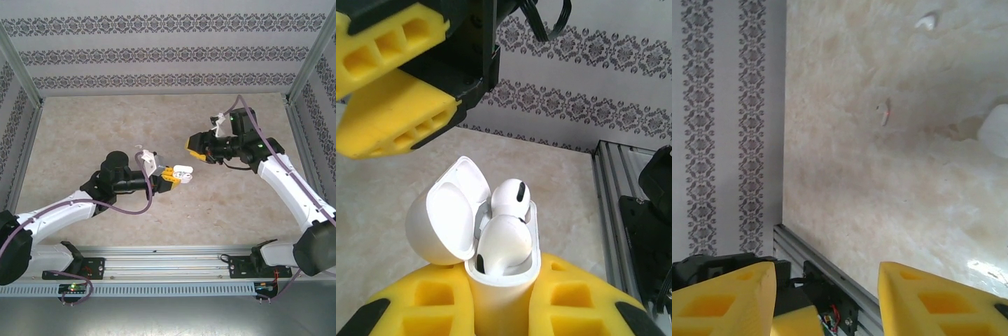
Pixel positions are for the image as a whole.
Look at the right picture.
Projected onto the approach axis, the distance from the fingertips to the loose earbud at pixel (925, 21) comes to 32.0 centimetres.
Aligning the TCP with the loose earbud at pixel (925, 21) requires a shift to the right.
